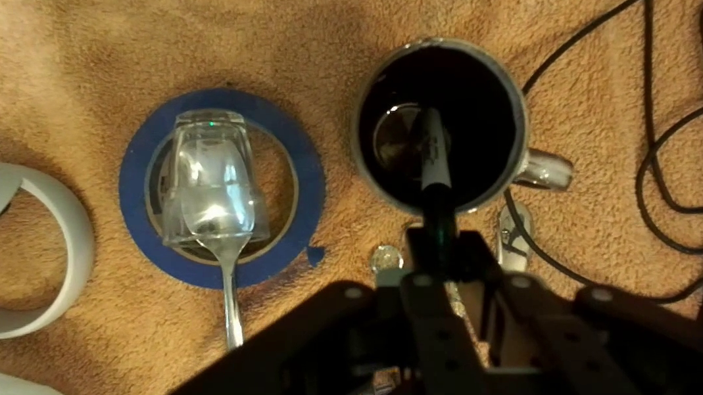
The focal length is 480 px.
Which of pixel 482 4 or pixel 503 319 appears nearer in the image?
pixel 503 319

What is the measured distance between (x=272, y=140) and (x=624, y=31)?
21.2cm

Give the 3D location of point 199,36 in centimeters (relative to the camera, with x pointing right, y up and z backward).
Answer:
(-8.7, 9.2, -27.9)

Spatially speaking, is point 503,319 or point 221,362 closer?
point 221,362

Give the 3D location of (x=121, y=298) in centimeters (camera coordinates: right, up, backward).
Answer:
(-13.4, -5.9, -28.0)

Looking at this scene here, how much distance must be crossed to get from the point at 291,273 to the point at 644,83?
9.12 inches

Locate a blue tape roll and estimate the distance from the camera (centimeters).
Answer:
(140, 190), 25.6 centimeters

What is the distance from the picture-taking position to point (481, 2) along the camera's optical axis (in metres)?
0.279

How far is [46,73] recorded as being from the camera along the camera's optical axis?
0.909ft

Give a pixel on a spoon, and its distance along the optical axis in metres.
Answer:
(218,212), 0.228 metres

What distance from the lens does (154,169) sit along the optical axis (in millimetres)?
256

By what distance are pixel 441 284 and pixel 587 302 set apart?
0.115 ft

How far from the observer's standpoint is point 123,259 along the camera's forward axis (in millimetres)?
279

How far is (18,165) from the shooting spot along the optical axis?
0.261 meters

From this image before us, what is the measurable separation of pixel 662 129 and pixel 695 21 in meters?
0.064

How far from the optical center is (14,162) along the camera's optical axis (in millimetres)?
279

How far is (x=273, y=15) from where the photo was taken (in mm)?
279

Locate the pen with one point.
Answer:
[435, 152]

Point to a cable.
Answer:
(655, 144)

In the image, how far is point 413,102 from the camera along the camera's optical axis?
26.8 centimetres

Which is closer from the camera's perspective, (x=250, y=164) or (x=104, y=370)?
(x=250, y=164)
